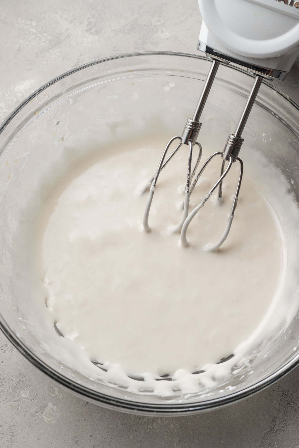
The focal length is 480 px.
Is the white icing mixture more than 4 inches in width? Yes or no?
Yes
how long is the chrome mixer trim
2.5 inches
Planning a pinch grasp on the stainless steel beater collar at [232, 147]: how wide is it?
0.4 inches
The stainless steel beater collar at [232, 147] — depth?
13.9 inches
